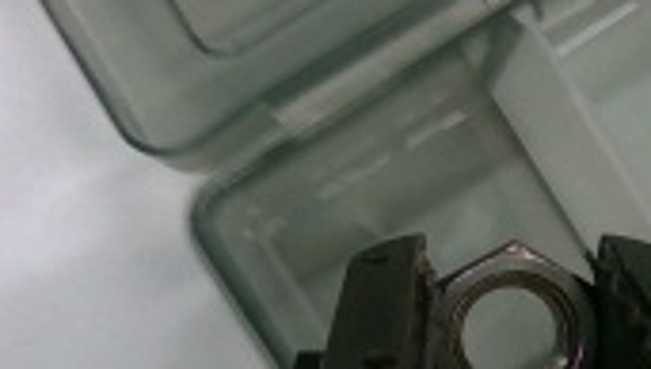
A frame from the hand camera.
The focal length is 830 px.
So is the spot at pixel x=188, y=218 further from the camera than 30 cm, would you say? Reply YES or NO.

NO

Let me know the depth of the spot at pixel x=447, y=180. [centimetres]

The depth is 13.8 cm.

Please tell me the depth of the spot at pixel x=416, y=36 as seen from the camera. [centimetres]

About 10.6 cm from the camera.

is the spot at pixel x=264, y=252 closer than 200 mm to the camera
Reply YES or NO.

YES

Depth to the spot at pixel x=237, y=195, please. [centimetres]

Roughly 13.9 cm from the viewpoint.

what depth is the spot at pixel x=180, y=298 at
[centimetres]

That's 14.1 cm.

